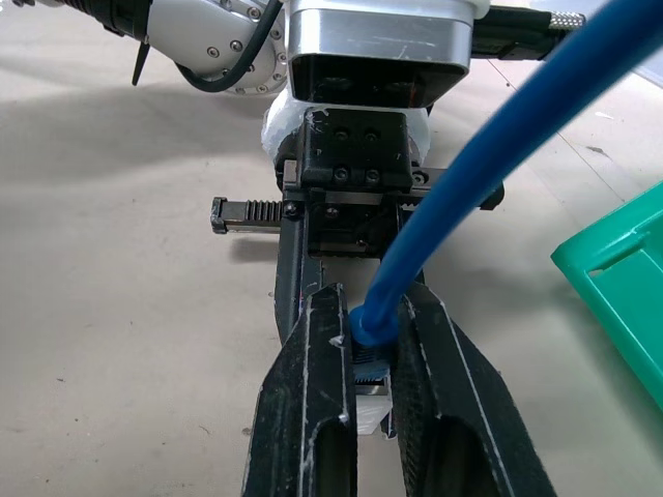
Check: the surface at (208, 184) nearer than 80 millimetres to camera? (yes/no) No.
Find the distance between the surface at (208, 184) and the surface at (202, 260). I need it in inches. About 1.8 inches.
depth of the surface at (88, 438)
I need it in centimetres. About 11.9 centimetres.
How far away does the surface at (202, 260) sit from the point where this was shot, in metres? About 0.163 metres.
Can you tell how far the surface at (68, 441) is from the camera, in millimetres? About 118 millimetres.
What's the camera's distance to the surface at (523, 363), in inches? About 5.7 inches.
